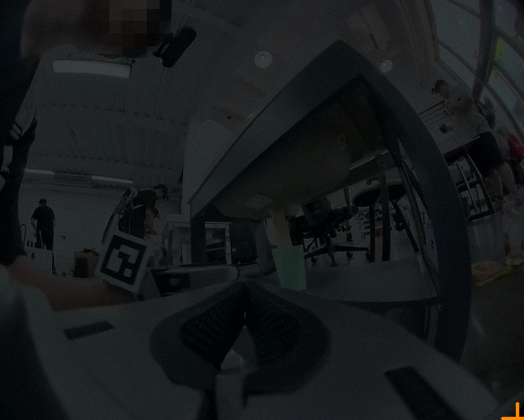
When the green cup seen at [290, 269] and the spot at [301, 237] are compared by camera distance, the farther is the spot at [301, 237].
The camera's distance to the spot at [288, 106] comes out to 190 mm.
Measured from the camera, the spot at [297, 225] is 1262 mm away.
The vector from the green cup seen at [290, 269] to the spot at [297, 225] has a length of 1008 mm.
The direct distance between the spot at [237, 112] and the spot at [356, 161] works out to 6585 mm.
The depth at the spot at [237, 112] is 5554 mm.
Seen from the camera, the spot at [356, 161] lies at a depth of 419 mm.
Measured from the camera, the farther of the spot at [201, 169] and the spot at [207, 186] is the spot at [201, 169].
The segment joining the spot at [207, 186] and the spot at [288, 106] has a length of 313 mm.
